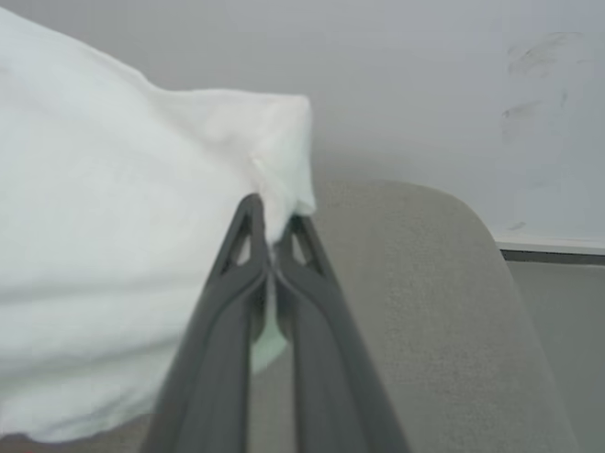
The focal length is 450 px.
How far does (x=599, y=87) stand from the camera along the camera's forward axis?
630mm

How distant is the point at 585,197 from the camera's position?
0.807m

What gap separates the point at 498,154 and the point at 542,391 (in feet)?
1.296

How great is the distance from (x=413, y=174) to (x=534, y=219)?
0.916 feet

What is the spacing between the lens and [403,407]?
37.8 centimetres

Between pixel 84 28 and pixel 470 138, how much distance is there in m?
0.548

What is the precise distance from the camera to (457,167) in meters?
0.718

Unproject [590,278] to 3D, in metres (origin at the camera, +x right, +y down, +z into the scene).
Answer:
(0.577, 0.102, 0.953)

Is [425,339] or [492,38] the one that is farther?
[492,38]

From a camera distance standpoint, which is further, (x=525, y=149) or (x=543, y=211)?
(x=543, y=211)

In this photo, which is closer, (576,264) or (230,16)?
(230,16)

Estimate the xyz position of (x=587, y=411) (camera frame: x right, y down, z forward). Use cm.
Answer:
(46.2, 30.0, 78.8)

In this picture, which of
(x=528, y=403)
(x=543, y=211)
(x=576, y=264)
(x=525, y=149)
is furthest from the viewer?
(x=576, y=264)

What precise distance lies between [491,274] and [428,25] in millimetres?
298

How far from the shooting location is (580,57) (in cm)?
58.8

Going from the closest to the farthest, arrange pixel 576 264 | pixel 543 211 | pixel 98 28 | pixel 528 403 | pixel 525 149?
pixel 528 403, pixel 98 28, pixel 525 149, pixel 543 211, pixel 576 264

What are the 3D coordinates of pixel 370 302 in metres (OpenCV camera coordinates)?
(0.062, 0.069, 0.432)

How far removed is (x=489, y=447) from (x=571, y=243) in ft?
2.188

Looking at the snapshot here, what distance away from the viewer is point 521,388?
0.419 metres

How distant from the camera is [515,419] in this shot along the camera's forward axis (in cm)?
39.9

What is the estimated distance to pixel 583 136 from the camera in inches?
27.44

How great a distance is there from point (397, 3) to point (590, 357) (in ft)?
2.348

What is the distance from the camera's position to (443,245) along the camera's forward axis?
0.505m
